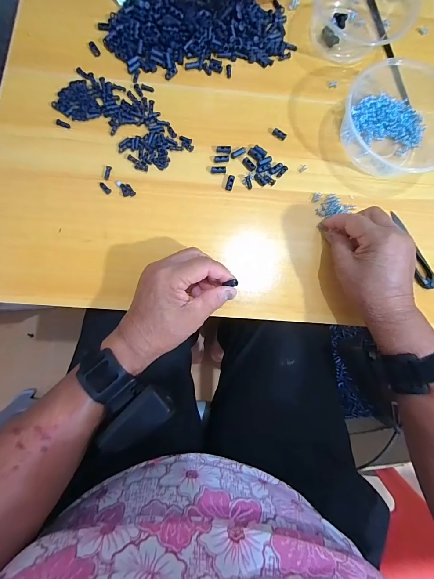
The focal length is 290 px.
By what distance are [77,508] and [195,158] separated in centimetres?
39.3

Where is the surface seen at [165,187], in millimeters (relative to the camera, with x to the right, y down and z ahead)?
(-65, -131, 346)

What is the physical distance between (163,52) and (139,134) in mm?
119

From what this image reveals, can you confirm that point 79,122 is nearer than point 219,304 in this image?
No

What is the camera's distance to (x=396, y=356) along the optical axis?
286 millimetres

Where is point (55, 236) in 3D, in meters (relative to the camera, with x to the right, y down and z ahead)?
(-0.191, -0.065, 0.328)

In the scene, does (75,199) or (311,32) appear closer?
(75,199)

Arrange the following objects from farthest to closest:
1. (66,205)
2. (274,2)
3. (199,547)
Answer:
(274,2) → (66,205) → (199,547)

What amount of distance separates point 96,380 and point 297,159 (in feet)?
1.118

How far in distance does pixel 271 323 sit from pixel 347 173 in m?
0.220

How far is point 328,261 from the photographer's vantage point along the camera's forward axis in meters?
0.343

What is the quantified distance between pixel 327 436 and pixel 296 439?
0.036 metres

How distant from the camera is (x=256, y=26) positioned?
1.155 ft

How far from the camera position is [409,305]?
0.289m

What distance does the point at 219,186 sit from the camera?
35.0 centimetres

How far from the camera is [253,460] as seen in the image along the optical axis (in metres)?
0.365

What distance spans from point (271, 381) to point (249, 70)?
1.374 feet

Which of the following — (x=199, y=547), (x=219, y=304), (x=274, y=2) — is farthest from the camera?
(x=274, y=2)

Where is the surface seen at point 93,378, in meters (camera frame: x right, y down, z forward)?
(-0.109, 0.075, 0.259)

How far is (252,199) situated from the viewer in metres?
0.353

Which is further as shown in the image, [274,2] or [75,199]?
[274,2]

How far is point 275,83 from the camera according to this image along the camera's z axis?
36.5cm

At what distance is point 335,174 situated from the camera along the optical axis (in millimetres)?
358
